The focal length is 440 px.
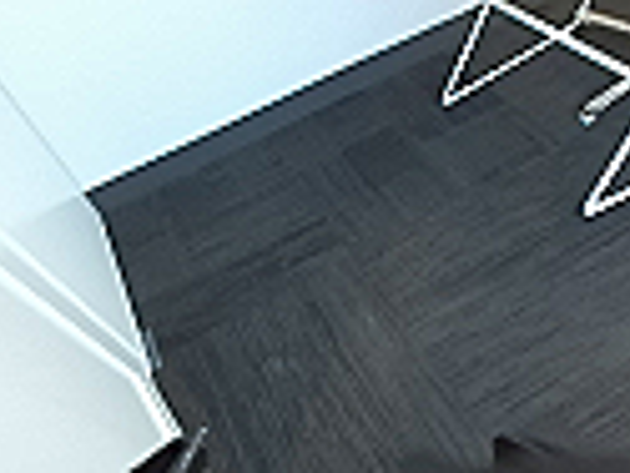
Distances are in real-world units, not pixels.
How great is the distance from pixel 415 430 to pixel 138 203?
0.972 m

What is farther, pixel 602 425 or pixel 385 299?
pixel 385 299

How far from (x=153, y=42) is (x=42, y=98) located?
0.286 m

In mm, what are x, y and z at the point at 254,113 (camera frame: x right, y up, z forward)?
(-190, 386, 1368)

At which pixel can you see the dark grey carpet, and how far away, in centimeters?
[375, 279], 106.2 centimeters

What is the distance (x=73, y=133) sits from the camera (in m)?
1.057

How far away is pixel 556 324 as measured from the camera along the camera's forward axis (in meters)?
0.950

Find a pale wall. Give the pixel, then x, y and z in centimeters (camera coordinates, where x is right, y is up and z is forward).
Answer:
[183,62], at (-33.4, 44.4, 110.0)

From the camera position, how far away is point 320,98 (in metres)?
1.396

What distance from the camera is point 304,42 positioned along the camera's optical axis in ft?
4.113

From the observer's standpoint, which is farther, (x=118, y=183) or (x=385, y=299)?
(x=118, y=183)

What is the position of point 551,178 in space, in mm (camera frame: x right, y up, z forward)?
(595, 146, 1158)

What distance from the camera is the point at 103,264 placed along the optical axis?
3.209 ft

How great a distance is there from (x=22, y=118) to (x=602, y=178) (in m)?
1.333

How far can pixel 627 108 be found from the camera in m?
1.254

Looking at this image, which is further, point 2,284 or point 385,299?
point 385,299

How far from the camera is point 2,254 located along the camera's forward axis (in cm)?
51.6

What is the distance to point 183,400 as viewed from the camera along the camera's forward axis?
0.950 m

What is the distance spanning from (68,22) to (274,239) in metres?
0.676
